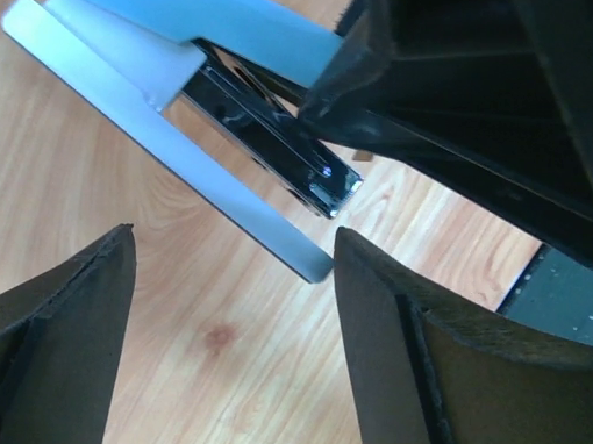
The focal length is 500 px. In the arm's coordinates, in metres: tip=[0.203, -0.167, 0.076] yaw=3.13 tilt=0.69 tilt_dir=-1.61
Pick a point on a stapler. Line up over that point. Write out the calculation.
Stapler: at (148, 30)
Going straight down, the gripper lands at: (229, 185)
Offset right in the picture: about -0.022 m
Offset up in the picture: about 0.058 m
Picture right, in the arm's axes = (cos(yaw), sin(yaw)) = (cos(3.13), sin(3.13)) = (-1.000, 0.012)
Picture up, in the arm's axes = (-sin(yaw), cos(yaw)) = (-0.012, -1.000)
Move = offset right * picture right + offset up * picture up = -0.022 * (-1.000, 0.012) + 0.058 * (-0.012, -1.000) = (0.021, -0.058) m
Goal = tip + move = (0.203, -0.167) + (0.021, -0.058) = (0.224, -0.225) m
Length of the move = sqrt(0.021^2 + (-0.058)^2) = 0.062 m
Lined up before the move (within 0.02 m)? 0.062 >= 0.02, so no
